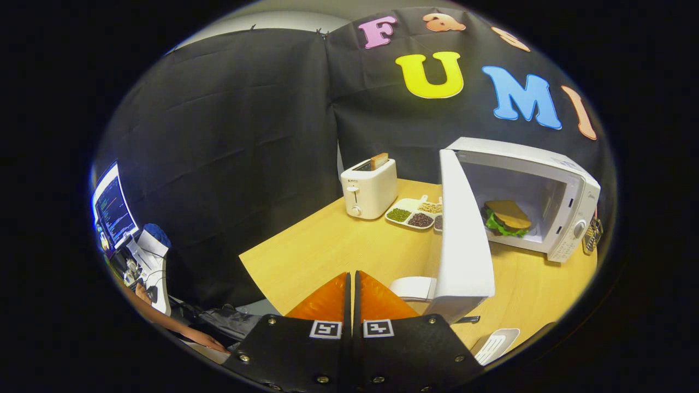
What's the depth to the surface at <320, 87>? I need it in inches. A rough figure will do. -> around 31 in
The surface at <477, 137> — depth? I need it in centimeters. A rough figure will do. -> around 55 cm
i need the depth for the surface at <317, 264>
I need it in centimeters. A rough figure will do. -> around 39 cm
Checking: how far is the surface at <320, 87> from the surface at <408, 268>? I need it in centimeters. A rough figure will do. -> around 104 cm
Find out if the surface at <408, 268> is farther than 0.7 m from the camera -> no
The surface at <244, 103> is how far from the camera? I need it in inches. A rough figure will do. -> around 22 in
